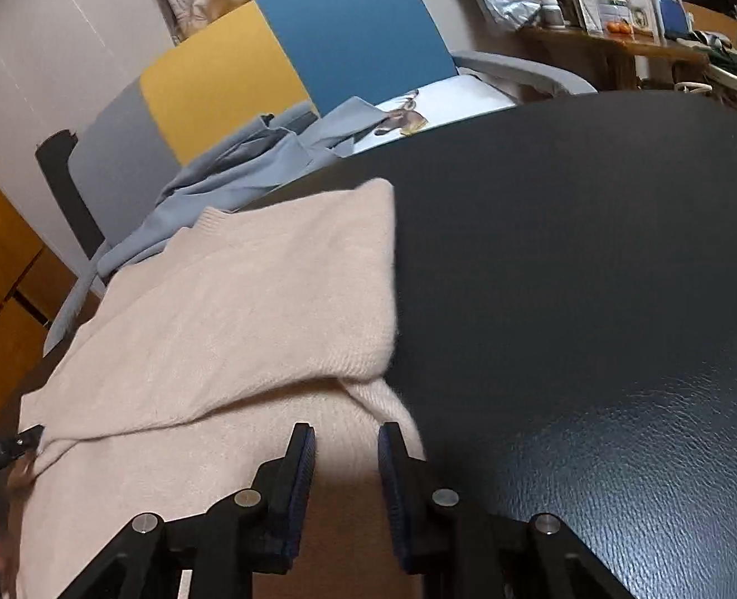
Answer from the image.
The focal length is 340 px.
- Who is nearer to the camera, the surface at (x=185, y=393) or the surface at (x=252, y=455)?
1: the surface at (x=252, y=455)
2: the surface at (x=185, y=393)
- 1
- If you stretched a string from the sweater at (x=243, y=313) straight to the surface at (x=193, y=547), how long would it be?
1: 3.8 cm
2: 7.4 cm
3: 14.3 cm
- 3
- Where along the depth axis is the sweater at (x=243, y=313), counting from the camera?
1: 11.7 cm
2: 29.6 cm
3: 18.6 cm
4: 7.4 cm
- 3
